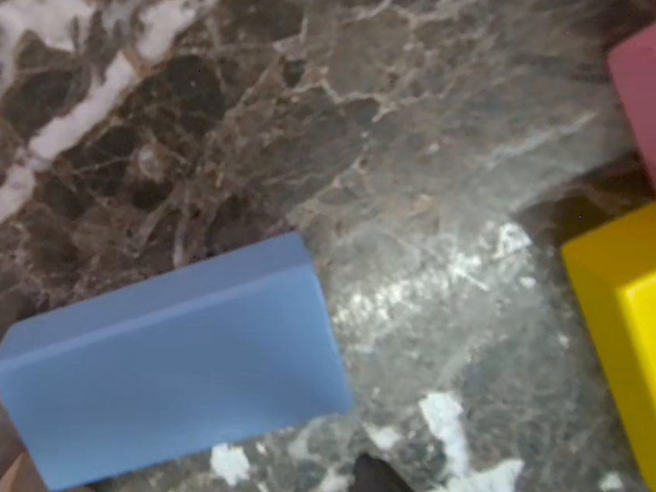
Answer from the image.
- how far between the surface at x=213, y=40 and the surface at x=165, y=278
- 0.041 m
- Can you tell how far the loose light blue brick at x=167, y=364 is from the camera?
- 0.090 m
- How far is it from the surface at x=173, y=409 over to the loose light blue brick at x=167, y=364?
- 0.009 m
